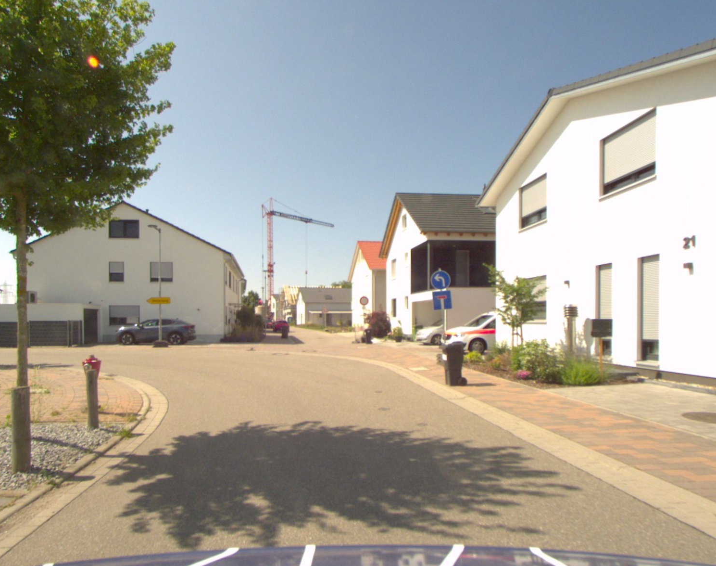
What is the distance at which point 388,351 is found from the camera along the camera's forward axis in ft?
67.5

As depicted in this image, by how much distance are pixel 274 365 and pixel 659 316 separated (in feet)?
36.8

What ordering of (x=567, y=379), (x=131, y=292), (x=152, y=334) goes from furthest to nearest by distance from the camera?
(x=131, y=292) → (x=152, y=334) → (x=567, y=379)

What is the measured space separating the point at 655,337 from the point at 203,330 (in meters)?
24.6

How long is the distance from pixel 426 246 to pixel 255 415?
2103 centimetres

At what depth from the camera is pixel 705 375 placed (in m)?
8.50

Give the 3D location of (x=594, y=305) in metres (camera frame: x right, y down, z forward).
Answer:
(5.74, 0.61, 11.58)

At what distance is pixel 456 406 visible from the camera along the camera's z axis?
8.26 meters

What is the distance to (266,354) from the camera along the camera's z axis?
19.4 metres

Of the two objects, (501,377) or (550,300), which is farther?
(550,300)

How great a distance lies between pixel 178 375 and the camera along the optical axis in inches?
514

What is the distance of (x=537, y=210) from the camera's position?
1455 centimetres

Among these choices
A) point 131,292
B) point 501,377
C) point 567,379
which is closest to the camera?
point 567,379

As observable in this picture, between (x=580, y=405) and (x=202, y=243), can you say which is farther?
(x=202, y=243)

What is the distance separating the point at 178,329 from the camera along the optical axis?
2422 centimetres

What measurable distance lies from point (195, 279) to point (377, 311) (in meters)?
16.9

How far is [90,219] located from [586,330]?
11.5 meters

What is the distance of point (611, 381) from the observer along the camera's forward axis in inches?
381

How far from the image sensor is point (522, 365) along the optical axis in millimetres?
10764

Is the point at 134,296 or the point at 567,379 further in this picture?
the point at 134,296

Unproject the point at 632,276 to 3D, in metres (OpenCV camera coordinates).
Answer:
(5.91, -0.07, 10.39)

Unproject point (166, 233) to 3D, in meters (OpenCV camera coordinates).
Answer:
(-12.75, -3.25, 28.02)

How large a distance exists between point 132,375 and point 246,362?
14.6 ft
